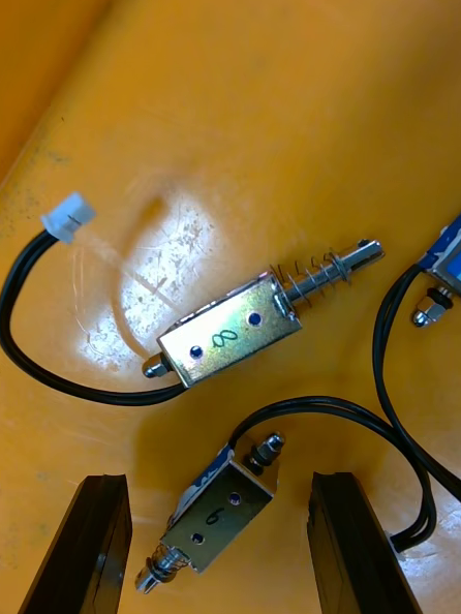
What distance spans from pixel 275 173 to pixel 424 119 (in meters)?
0.034

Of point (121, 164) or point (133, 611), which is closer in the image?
point (121, 164)

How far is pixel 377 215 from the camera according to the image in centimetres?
9.3

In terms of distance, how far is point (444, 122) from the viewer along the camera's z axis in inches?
3.42

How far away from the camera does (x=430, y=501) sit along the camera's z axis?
9.1 cm

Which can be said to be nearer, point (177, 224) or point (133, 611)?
point (177, 224)

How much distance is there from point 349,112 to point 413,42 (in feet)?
0.061

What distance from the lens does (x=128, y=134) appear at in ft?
0.321

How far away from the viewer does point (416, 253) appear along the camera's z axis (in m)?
0.093

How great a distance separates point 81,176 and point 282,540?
11.1 centimetres

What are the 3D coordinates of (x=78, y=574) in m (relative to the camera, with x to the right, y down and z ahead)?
(-0.028, 0.048, 0.074)

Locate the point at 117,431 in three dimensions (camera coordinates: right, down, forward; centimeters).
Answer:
(-3.2, 3.5, 11.4)

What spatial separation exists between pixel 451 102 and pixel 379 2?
2.6 cm

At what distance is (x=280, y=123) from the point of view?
0.302 ft

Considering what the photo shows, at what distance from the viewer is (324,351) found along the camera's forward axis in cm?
10.1

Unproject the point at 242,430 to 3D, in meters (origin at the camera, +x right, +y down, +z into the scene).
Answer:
(0.003, 0.031, 0.102)

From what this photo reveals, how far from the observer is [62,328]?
111mm

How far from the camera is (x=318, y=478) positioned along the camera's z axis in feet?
0.329

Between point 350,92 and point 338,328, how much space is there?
0.054 meters

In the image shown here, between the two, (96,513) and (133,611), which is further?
(133,611)

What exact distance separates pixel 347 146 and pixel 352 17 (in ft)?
0.088
